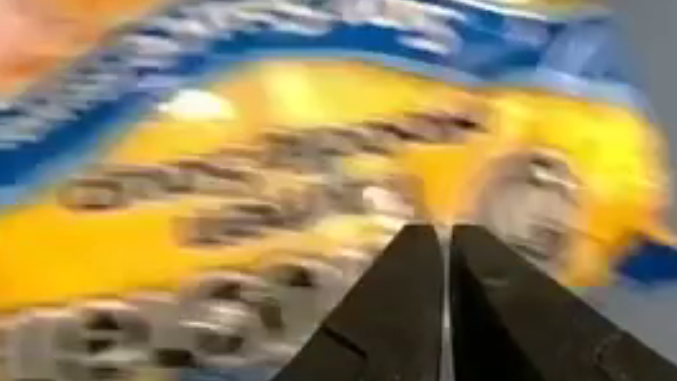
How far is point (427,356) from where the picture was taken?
roughly 7.2 centimeters
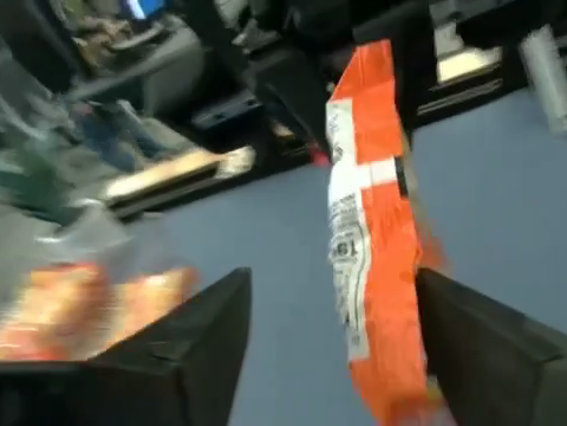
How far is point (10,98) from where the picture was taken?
roughly 314.7 centimeters
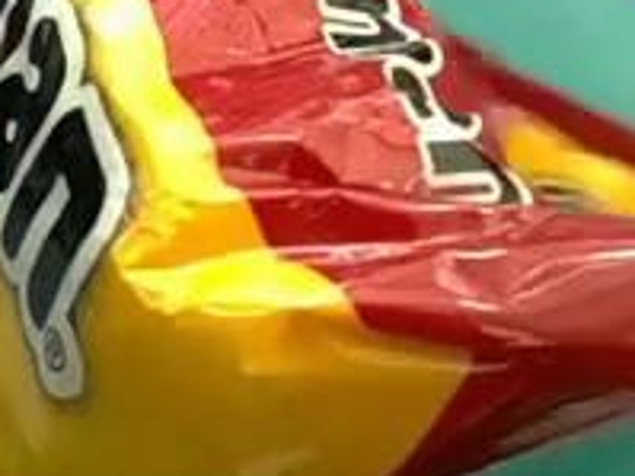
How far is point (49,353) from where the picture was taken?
roughly 6.9 centimeters
